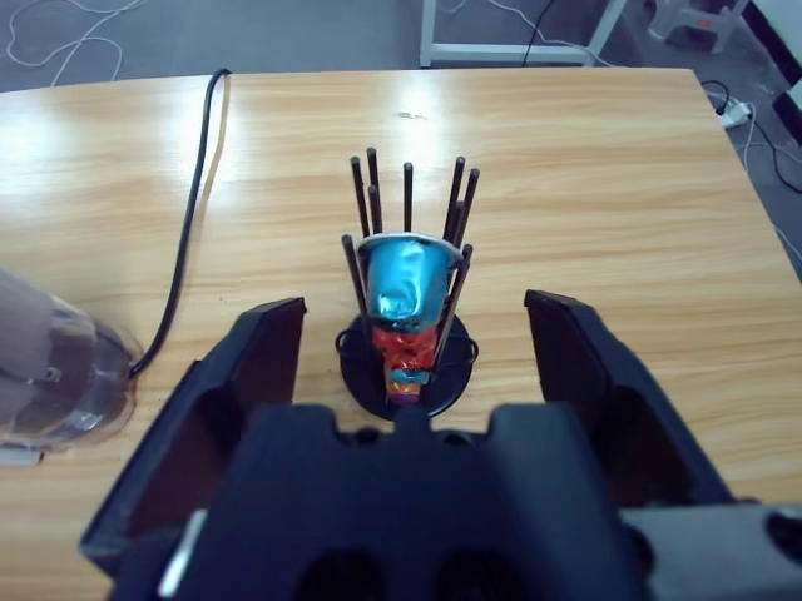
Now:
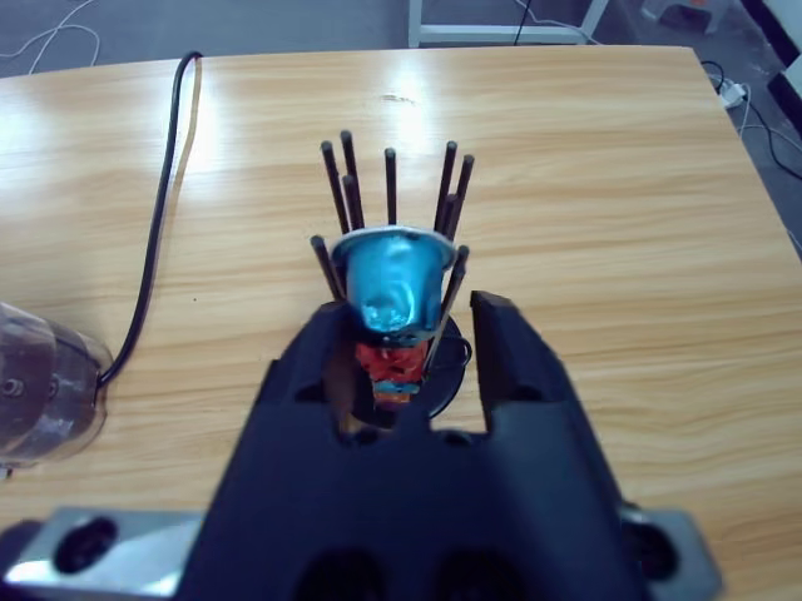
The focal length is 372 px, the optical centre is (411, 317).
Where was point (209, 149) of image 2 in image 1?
[236, 160]
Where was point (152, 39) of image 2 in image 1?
[173, 53]
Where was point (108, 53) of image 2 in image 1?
[130, 65]
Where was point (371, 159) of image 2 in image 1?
[386, 171]
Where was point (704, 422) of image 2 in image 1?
[701, 424]
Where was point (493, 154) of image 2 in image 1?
[500, 168]
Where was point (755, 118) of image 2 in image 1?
[759, 136]
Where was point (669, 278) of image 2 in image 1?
[668, 287]
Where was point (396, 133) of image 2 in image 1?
[410, 147]
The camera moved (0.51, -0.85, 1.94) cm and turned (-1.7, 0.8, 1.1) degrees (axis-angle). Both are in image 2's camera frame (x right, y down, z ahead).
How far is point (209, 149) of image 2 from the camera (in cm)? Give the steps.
Match in image 1: (236, 160)
Lens distortion: small
Without the rotation = (236, 160) rotated by (1.7, -0.8, -1.1) degrees = (224, 149)
Shift in x = 224 - 209 = 15 px
Pixels from centre = 224 - 411 = -187 px
Depth = (focal length × move right - pixels from centre × move ahead) / shift = (372 × 0.51 - (-187) × 1.94) / 15 = (189.72 - (-362.78)) / 15 = 552.5 / 15 = 36.8 cm
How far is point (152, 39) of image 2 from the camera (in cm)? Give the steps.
Match in image 1: (173, 53)
Lens distortion: too large to triangulate
Estimated depth ≈ 145.6 cm
